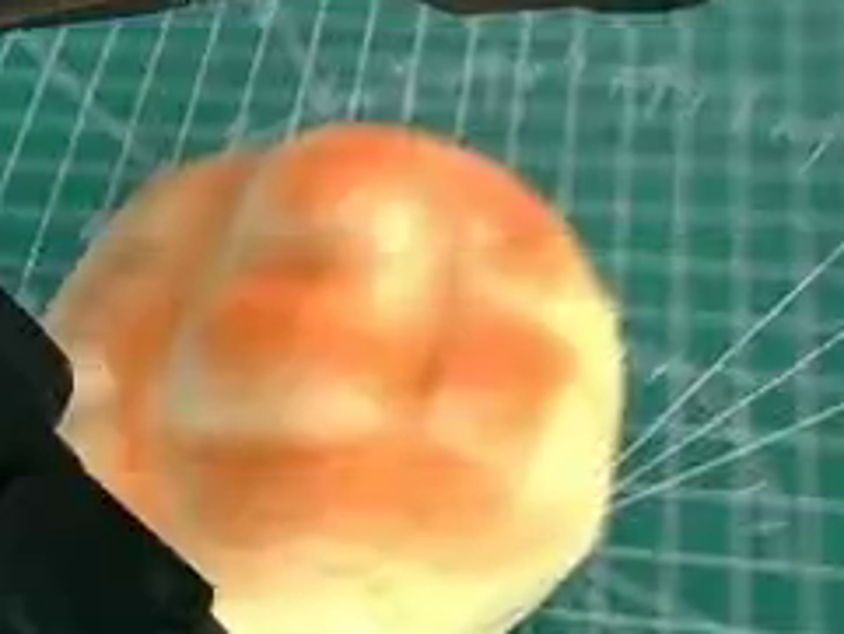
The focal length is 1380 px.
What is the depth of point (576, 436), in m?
0.16
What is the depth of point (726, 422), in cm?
20.1
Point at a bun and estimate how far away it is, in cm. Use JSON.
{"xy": [341, 397], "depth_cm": 15.5}
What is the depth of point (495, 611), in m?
0.16
